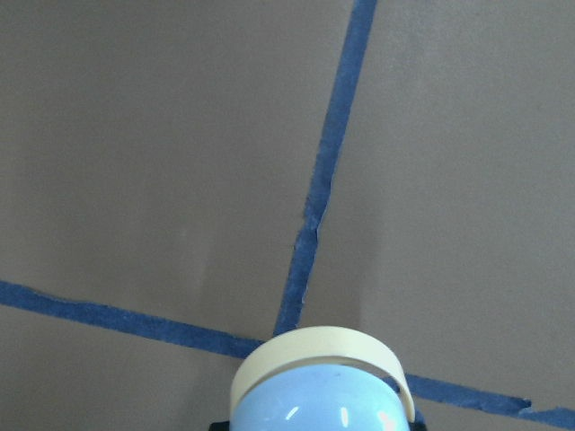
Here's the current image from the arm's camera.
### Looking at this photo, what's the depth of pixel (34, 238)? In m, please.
0.178

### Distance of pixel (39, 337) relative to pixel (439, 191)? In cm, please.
18.8

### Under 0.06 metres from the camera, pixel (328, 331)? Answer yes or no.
No

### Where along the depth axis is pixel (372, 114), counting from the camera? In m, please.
0.187

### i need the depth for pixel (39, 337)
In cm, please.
17.9

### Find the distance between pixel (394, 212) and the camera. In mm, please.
190

